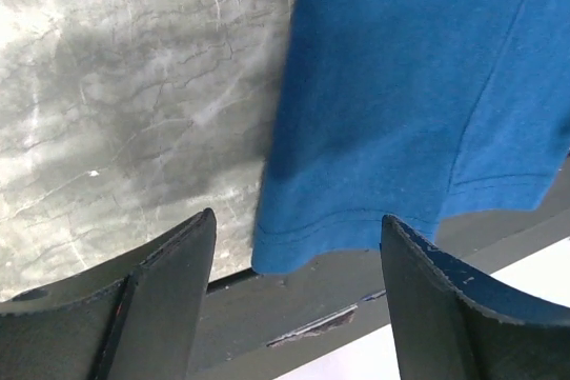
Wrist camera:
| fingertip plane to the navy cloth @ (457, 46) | 63mm. |
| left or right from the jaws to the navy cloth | Right. |
